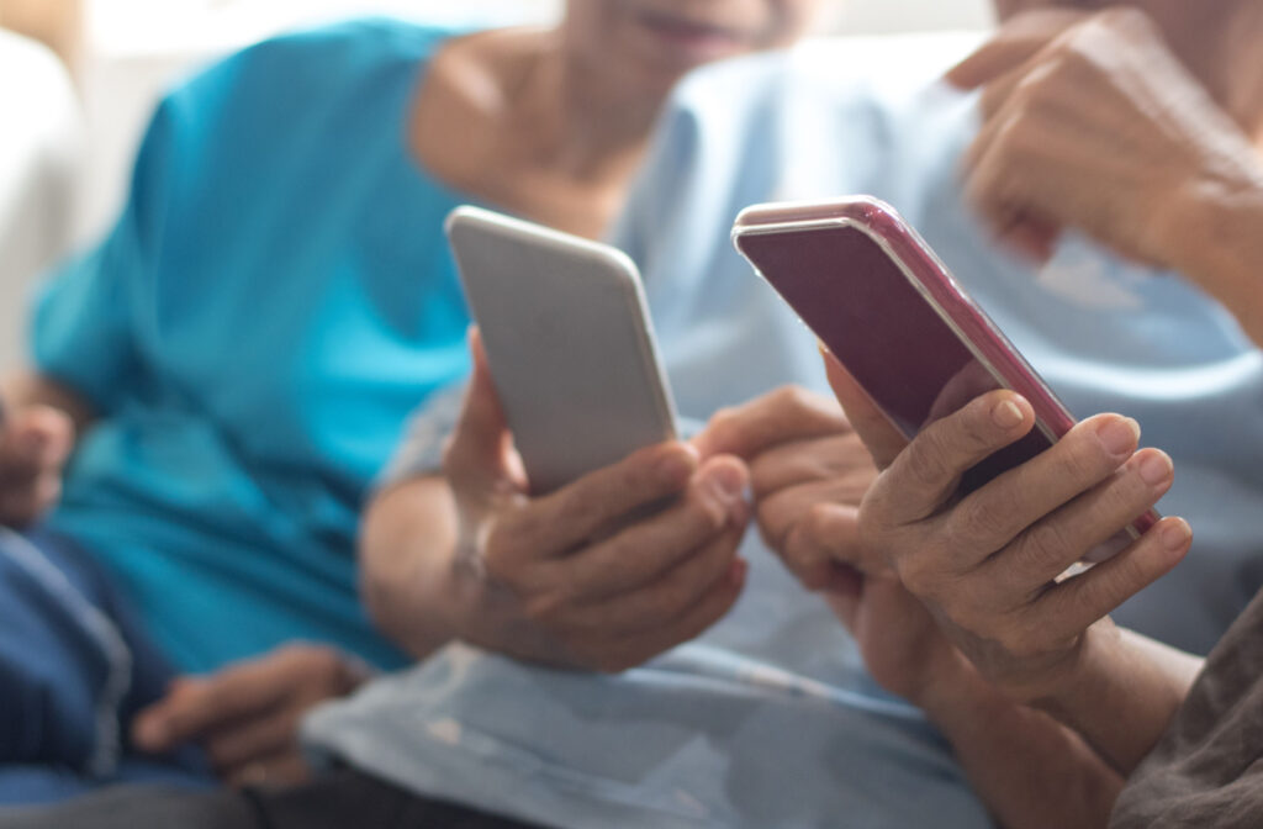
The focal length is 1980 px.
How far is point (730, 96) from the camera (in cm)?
88.4
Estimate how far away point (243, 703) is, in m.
1.00
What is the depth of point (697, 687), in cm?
75.9
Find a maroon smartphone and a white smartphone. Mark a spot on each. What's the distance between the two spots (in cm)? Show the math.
Maroon smartphone: pixel (899, 322), depth ≈ 58.1 cm
White smartphone: pixel (564, 346), depth ≈ 69.0 cm
Gap across the image ≈ 10.2 cm
Depth gap = 69.0 − 58.1 = 10.9 cm
Straight-line distance = √(gap across the image² + depth gap²) = √(10.2² + 10.9²) = 14.9 cm
